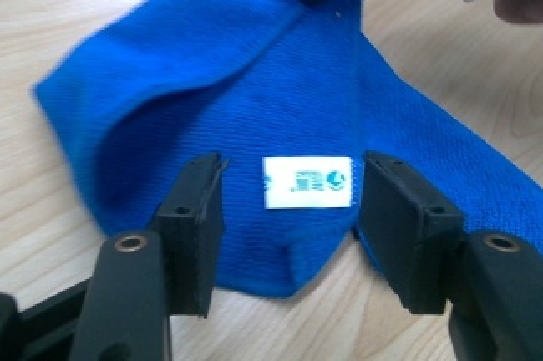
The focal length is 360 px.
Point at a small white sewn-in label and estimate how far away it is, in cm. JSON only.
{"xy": [306, 181], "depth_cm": 14.1}
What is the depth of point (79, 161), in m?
0.12
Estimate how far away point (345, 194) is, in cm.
14.2
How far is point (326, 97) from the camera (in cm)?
16.6
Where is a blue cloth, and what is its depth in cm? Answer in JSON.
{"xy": [238, 72], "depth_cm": 16.1}
